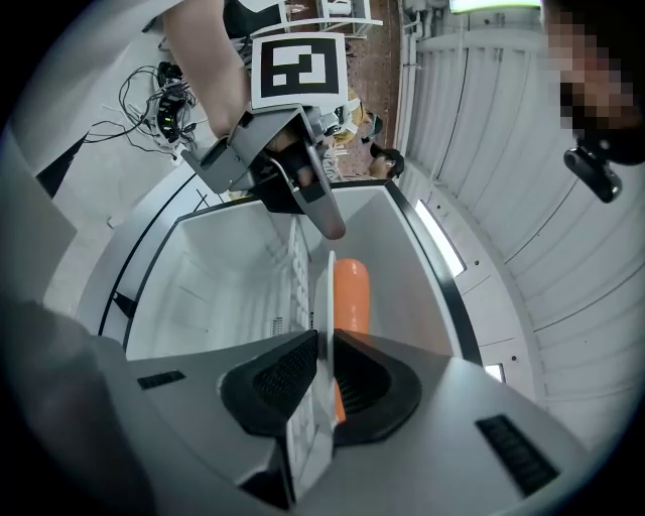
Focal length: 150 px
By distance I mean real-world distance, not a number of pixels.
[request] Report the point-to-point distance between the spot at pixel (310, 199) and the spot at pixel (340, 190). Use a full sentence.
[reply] The actual distance between the spot at pixel (310, 199) and the spot at pixel (340, 190) is close to 12 centimetres.
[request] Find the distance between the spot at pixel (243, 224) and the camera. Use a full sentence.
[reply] The spot at pixel (243, 224) has a depth from the camera of 26 centimetres.
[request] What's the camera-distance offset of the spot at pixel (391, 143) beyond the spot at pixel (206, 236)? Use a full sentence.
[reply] The front-to-back separation from the spot at pixel (206, 236) back to the spot at pixel (391, 143) is 200 centimetres.
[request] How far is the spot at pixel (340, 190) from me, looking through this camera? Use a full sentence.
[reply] From the viewpoint of this photo, the spot at pixel (340, 190) is 23 centimetres away.
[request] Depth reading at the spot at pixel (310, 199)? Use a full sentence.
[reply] Measured from the camera, the spot at pixel (310, 199) is 14 centimetres away.
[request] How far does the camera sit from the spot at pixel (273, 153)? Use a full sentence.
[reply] The spot at pixel (273, 153) has a depth from the camera of 12 centimetres.
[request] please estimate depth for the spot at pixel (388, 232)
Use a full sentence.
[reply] The spot at pixel (388, 232) has a depth from the camera of 22 centimetres.
